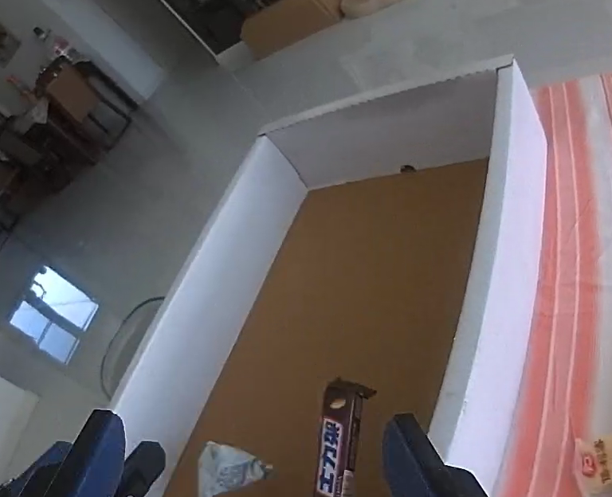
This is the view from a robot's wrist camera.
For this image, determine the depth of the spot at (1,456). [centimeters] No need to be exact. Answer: ~162 cm.
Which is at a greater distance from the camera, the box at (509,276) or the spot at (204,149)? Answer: The spot at (204,149).
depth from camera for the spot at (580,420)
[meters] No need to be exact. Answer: ~0.26 m.
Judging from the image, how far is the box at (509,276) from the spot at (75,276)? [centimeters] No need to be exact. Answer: ~273 cm.
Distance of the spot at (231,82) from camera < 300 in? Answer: Yes.
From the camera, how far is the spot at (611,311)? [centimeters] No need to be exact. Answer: ~29 cm.
